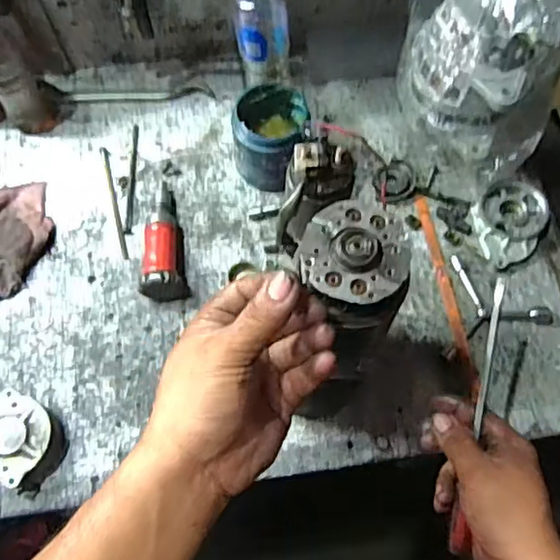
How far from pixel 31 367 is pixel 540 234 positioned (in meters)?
0.617

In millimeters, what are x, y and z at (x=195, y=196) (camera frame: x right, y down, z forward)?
(-108, -106, 764)

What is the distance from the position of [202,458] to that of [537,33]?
0.541m

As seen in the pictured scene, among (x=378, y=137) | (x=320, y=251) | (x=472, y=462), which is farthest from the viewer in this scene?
(x=378, y=137)

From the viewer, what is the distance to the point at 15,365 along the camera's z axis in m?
0.672

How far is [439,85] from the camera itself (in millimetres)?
690

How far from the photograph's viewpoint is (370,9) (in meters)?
0.822

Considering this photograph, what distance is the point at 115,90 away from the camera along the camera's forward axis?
2.731 ft

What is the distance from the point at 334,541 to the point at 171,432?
129.3 centimetres

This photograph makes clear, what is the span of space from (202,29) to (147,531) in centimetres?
67.4

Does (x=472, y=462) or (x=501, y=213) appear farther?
(x=501, y=213)

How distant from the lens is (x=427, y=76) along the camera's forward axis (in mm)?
704

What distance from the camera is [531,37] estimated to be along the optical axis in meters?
0.619

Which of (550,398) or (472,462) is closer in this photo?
(472,462)

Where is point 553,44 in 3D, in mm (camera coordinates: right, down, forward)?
(262, -225, 574)

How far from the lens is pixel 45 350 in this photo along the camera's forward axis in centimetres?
68.0

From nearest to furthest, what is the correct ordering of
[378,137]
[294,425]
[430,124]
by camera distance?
[294,425] < [430,124] < [378,137]

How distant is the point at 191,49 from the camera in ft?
2.749

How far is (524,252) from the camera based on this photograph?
0.720 metres

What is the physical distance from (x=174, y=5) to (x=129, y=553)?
26.24 inches

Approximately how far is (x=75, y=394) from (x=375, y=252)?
0.428m

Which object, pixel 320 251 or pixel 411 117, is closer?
pixel 320 251

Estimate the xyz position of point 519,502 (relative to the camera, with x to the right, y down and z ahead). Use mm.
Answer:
(177, 164, 442)
